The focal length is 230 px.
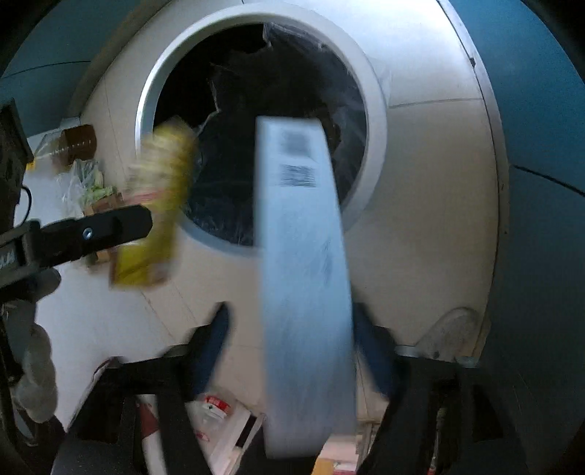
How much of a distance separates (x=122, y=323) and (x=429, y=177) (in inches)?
43.58

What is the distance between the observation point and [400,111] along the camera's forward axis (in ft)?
0.934

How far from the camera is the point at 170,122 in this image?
0.642ft

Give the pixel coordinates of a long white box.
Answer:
(304, 263)

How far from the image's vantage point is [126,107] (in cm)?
43.5

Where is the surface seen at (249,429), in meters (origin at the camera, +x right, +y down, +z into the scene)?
(-0.248, 1.064, 1.012)

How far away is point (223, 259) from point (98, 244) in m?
0.465

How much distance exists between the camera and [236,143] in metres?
0.268

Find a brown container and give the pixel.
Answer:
[79,140]

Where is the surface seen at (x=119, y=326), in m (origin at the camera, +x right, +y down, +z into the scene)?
(-0.711, 0.324, 0.706)

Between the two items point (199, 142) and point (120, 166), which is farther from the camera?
point (120, 166)

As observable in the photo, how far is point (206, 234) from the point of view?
22.5cm

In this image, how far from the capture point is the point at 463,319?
0.400 m

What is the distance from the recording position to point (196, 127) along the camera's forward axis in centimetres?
21.7

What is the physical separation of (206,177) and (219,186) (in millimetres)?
22

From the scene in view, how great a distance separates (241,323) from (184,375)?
0.613m

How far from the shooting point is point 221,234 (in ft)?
0.758

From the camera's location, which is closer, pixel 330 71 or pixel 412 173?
pixel 330 71

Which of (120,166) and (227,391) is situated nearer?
(120,166)
